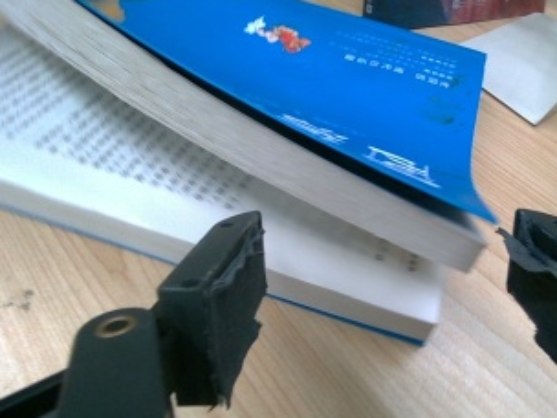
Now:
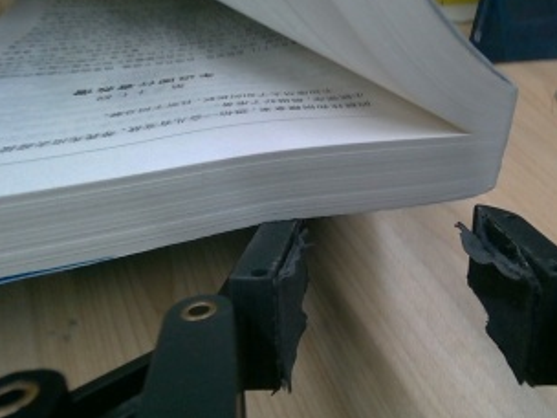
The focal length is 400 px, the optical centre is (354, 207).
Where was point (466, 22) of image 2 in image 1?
out of view
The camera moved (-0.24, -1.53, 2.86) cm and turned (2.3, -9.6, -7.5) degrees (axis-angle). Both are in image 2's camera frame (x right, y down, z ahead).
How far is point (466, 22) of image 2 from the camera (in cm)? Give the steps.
In image 1: out of view, so can't triangulate
Depth by eye ≈ 27.9 cm
